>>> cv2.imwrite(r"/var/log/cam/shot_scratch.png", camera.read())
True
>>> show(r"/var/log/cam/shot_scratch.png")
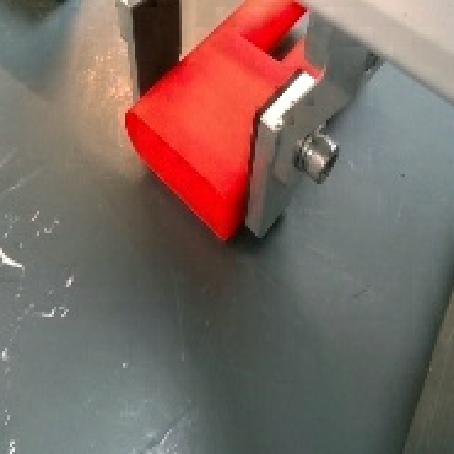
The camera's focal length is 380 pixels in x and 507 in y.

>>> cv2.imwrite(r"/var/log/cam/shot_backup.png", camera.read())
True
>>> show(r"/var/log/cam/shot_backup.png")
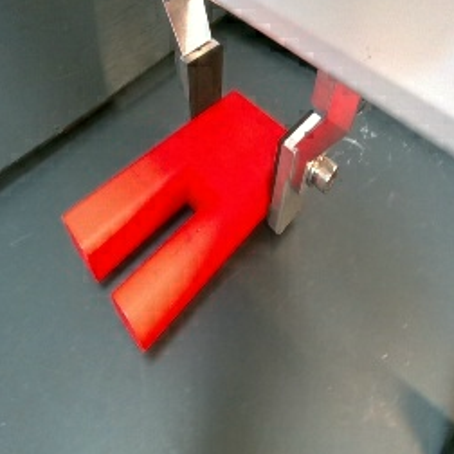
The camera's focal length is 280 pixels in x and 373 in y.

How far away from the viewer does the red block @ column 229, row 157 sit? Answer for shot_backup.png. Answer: 0.139 metres.
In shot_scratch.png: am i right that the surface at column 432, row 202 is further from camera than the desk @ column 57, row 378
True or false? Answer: True.
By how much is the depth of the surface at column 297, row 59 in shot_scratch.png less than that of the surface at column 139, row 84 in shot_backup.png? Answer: 0.034 metres.
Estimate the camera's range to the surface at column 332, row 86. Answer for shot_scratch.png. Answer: 0.110 metres.
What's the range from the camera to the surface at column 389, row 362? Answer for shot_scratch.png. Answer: 0.125 metres.
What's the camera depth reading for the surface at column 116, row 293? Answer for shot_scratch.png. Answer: 0.130 metres.
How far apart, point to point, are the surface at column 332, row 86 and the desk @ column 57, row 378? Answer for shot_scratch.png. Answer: 0.106 metres.
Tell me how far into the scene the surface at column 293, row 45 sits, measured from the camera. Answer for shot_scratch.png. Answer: 0.191 metres.
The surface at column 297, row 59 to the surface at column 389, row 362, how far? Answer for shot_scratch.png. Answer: 0.090 metres.
